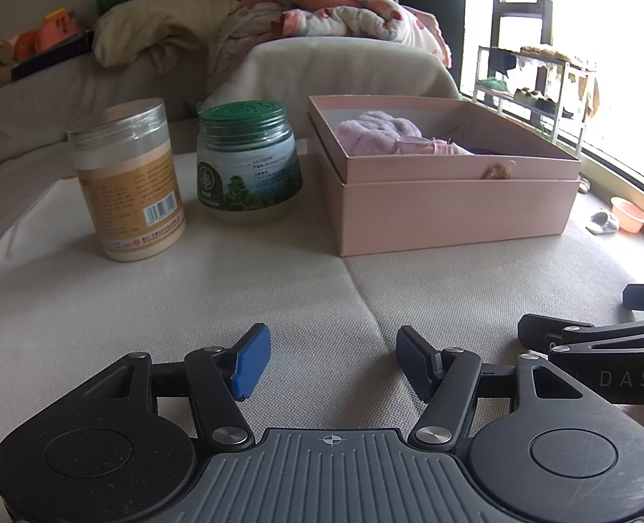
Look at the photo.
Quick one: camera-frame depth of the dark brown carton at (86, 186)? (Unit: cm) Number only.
no dark brown carton in this image
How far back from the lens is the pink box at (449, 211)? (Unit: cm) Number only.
20.9
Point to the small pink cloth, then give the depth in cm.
(377, 135), 24.2 cm
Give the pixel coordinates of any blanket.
(330, 11)
